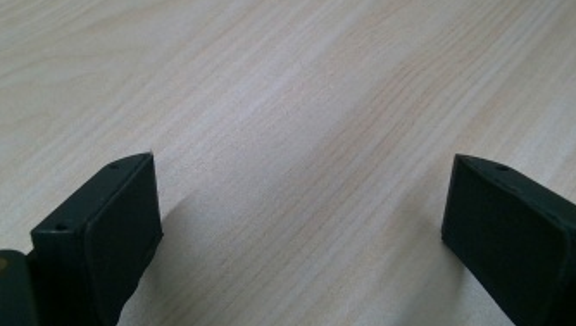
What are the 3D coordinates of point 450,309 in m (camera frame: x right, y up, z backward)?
(0.042, -0.038, -0.099)

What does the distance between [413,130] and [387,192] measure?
2.4cm

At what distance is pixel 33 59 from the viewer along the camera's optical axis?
5.12 inches

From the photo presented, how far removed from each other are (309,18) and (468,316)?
0.112 meters

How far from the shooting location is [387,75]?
0.436 ft

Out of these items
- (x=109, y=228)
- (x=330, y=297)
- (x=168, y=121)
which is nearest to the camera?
(x=109, y=228)

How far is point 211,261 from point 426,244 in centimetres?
6.0

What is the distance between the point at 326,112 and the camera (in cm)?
12.4

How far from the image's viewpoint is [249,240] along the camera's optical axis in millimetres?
105

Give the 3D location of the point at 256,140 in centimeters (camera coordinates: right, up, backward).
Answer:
(-1.0, 0.7, -11.9)

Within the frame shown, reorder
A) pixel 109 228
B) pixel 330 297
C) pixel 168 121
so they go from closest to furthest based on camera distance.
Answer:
pixel 109 228
pixel 330 297
pixel 168 121

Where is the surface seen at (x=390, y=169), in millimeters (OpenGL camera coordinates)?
(31, -2, -116)

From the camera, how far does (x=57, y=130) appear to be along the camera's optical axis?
11.7cm

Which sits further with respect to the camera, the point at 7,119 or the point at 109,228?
the point at 7,119

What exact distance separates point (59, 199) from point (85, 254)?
58 mm

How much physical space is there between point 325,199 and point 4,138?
0.339 feet

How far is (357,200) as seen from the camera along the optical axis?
0.111m

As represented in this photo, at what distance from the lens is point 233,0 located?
0.480ft

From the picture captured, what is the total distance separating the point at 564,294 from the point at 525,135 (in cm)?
7.3

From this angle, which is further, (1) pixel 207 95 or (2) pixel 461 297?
(1) pixel 207 95

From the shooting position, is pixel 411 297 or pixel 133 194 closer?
pixel 133 194

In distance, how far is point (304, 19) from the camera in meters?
0.143

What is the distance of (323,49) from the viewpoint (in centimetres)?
13.7
